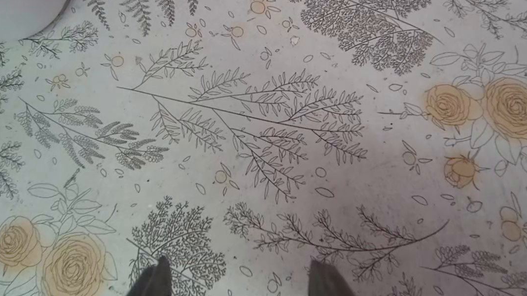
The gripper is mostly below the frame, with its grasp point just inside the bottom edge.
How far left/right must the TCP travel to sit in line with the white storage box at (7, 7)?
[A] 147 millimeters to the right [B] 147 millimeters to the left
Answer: B
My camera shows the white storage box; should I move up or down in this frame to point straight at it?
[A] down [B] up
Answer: B
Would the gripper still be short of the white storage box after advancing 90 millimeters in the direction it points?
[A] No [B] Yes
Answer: B
